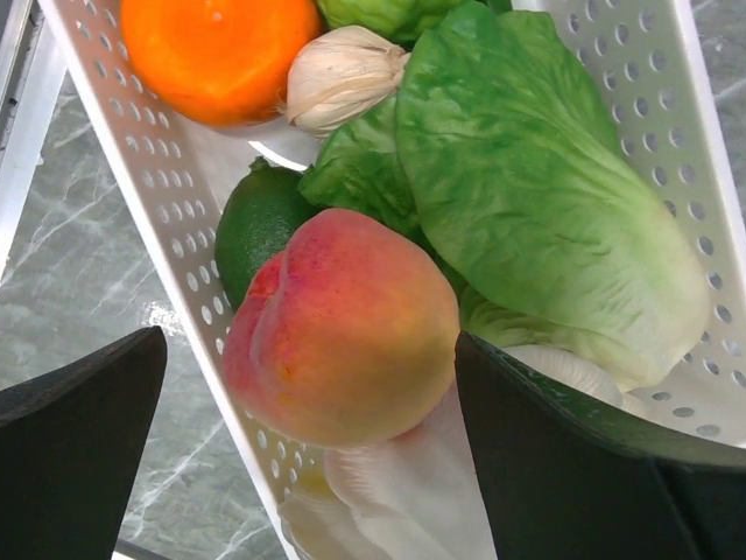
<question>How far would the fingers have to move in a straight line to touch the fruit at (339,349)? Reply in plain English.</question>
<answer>About 1.6 centimeters.</answer>
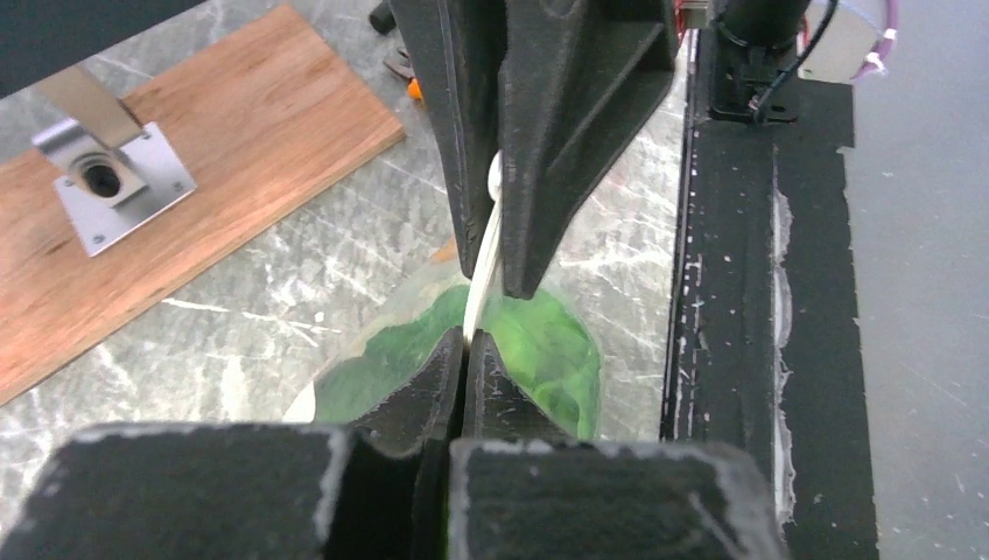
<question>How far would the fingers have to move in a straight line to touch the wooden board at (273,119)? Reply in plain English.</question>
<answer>About 39.1 centimeters.</answer>
